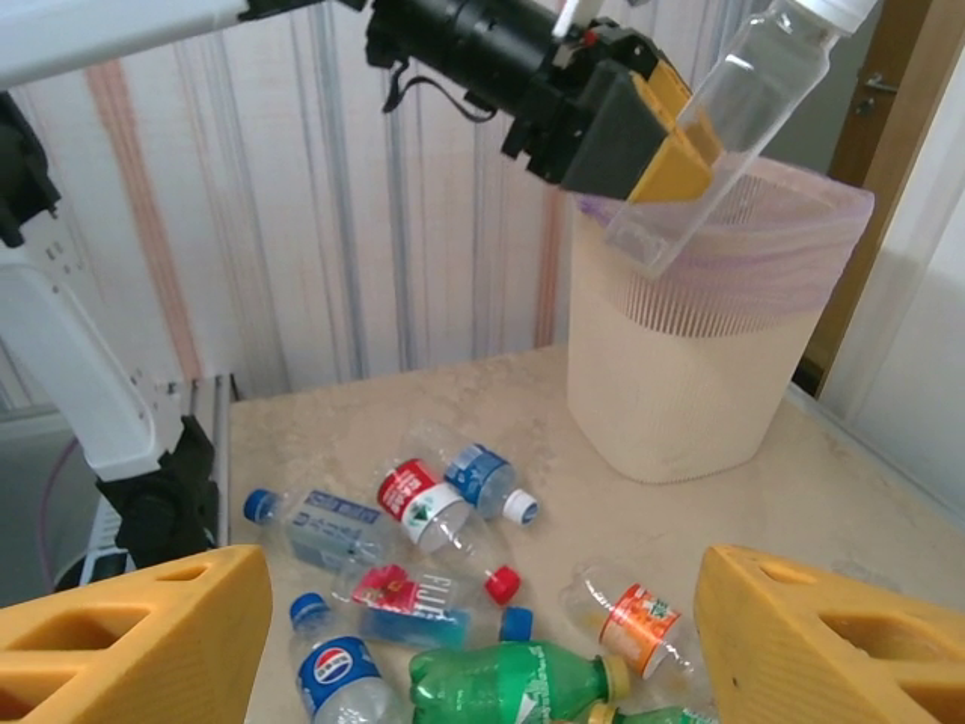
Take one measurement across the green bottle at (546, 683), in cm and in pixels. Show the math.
True size ≈ 15.9 cm
Endpoints: (412, 683), (629, 683)
Size in the image = 629 - 412 = 217 px
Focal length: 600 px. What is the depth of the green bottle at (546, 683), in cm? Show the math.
Distance from the camera = focal length · true size / size in the image = 600 · 15.9 / 217 = 44.0 cm
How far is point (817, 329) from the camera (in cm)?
85.3
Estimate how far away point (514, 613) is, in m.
0.47
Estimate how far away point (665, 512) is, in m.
0.62
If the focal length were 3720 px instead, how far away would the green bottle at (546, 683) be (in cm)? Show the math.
Distance from the camera = focal length · true size / size in the image = 3720 · 15.9 / 217 = 272.6 cm
